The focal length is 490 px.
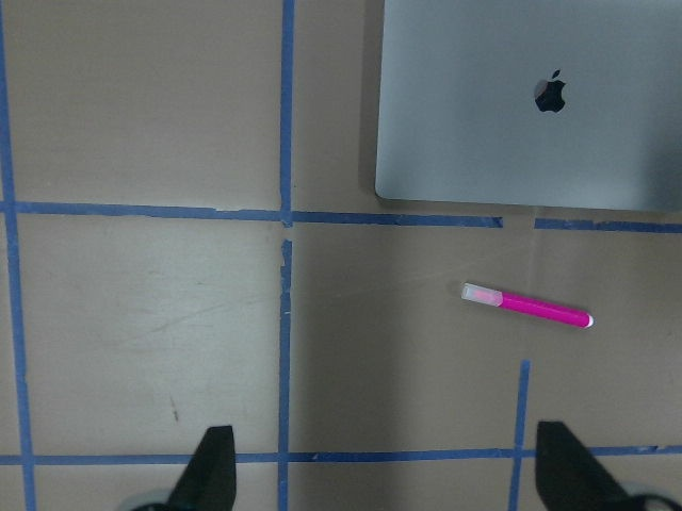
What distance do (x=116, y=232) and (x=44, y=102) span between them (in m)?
0.126

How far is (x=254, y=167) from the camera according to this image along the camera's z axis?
0.445 metres

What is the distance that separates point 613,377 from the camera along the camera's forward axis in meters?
0.500

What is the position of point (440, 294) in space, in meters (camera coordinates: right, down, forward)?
(0.091, 0.038, 0.475)

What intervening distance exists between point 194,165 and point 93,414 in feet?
0.845

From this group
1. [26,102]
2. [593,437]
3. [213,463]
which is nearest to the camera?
[213,463]

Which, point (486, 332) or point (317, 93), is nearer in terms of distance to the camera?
point (317, 93)

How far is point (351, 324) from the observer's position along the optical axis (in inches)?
18.63

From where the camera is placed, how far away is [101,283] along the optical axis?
45.2cm

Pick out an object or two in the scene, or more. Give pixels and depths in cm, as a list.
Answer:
- pen (525,305): 46.8 cm
- notebook (534,102): 44.6 cm

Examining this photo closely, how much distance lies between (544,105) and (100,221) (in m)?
0.414

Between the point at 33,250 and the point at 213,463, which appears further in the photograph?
the point at 33,250

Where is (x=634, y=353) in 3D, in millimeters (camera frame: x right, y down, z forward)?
(292, 101, 498)

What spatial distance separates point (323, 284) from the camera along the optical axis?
0.465 metres

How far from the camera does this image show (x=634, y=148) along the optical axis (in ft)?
1.501

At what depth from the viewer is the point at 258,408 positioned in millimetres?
480

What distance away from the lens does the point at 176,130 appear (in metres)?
0.436

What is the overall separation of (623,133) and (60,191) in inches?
20.24
